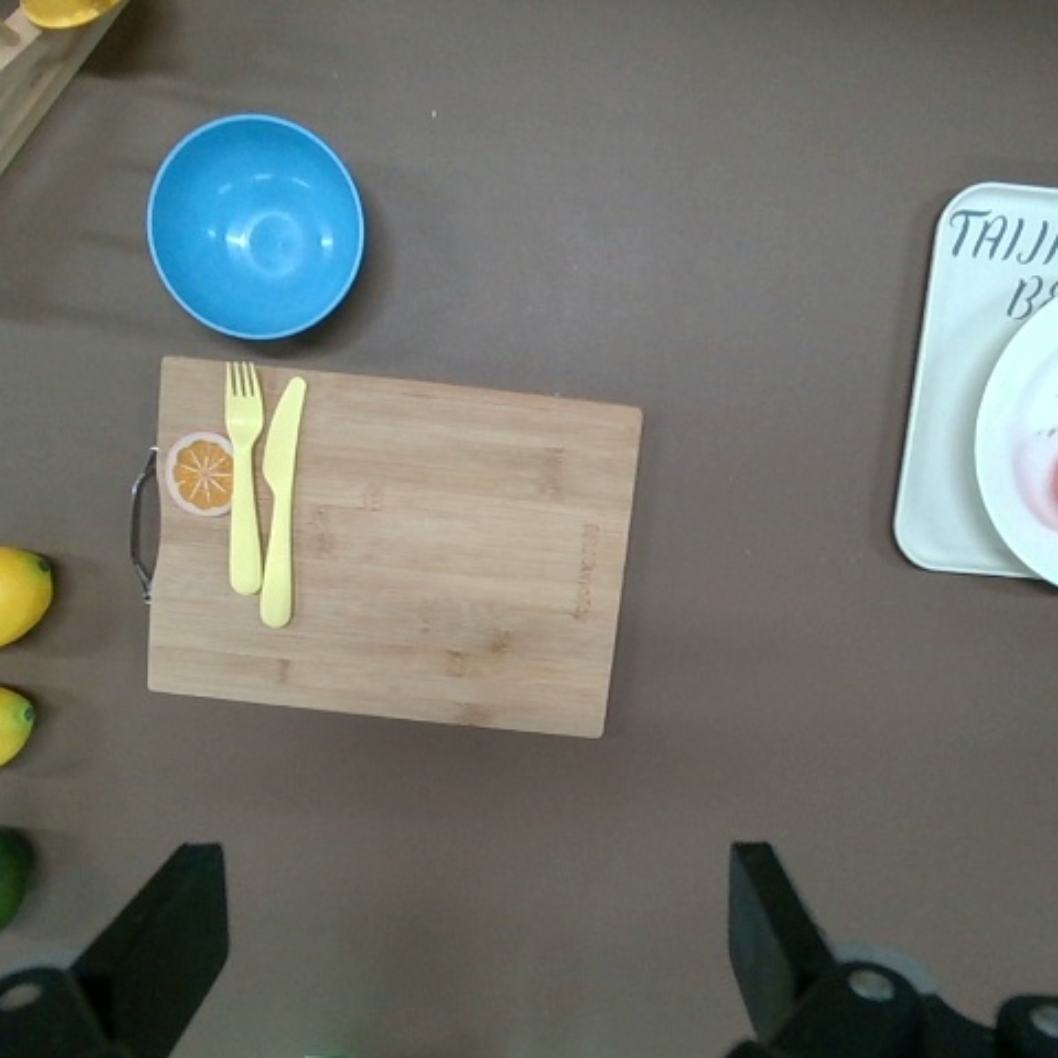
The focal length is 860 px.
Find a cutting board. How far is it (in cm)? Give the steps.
Location: (461, 516)
Opposite edges: (161, 523), (623, 573)
Apparent size = √((623 - 161)² + (573 - 523)²) = 465 px
Real size ≈ 32.4 cm
Distance from the camera = focal length × real size / apparent size = 860 × 32.4 / 465 = 59.9 cm
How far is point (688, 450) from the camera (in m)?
0.603
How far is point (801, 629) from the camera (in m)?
0.620
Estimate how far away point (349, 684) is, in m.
0.610
